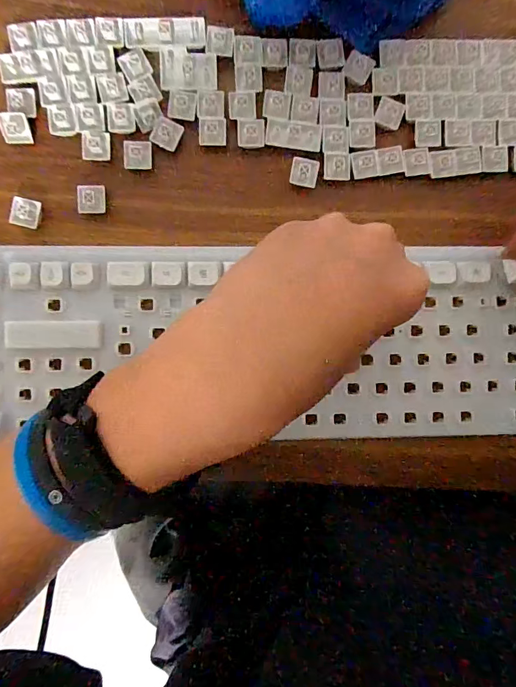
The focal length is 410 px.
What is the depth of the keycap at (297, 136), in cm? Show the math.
Opposite edges: (265, 131), (321, 138)
Actual span ≈ 3.7 cm
Apparent span = √((321 - 265)² + (138 - 131)²) = 56 px
Distance from the camera = focal length · actual span / apparent span = 410 · 3.7 / 56 = 27.1 cm
